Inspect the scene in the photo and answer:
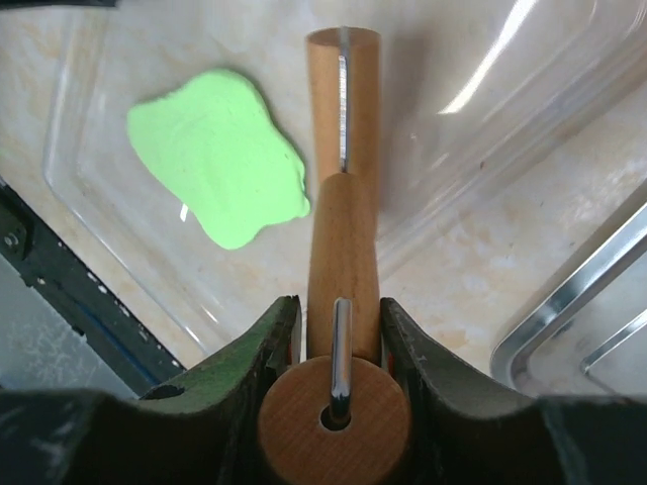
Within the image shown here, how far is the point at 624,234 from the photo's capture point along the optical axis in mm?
189

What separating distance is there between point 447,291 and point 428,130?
9.5 centimetres

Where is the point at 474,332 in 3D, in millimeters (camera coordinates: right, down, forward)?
(91, 54, 257)

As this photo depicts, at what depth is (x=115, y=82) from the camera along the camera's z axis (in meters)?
0.32

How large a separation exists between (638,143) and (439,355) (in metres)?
0.15

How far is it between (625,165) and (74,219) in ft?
1.47

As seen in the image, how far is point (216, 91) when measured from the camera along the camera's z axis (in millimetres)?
266

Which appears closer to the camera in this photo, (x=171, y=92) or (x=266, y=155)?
(x=266, y=155)

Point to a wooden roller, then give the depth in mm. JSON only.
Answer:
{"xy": [342, 202], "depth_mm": 153}

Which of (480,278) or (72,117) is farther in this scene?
(72,117)

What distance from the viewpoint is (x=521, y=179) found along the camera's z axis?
8.03 inches

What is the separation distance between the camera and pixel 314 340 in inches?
4.05

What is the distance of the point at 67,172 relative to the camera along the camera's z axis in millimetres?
401

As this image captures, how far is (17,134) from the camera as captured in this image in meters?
0.41

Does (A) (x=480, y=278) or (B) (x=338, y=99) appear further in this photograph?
(A) (x=480, y=278)

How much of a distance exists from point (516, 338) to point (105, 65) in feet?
1.06

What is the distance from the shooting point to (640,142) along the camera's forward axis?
17.3cm

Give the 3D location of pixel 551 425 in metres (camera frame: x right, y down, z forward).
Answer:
(0.017, 0.014, 0.031)
